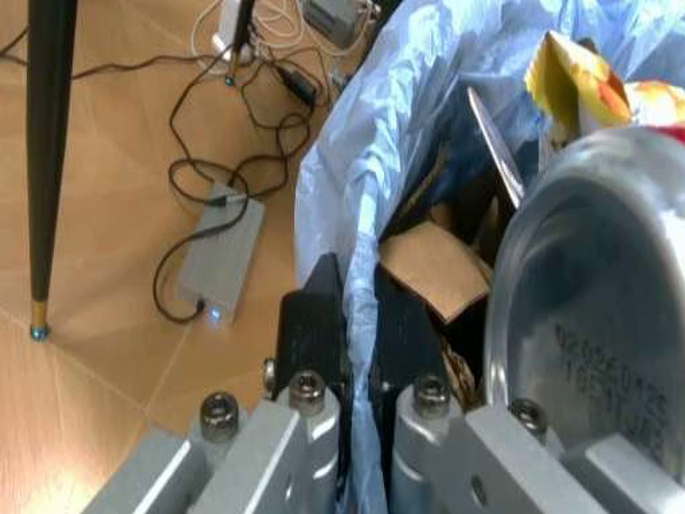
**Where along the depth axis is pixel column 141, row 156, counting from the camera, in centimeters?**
105.4

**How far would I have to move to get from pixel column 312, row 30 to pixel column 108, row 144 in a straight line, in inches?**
32.1

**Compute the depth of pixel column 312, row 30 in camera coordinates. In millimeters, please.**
1571

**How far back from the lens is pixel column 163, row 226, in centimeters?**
99.0

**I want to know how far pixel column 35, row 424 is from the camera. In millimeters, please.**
712

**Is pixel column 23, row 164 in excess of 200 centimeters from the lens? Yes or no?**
no

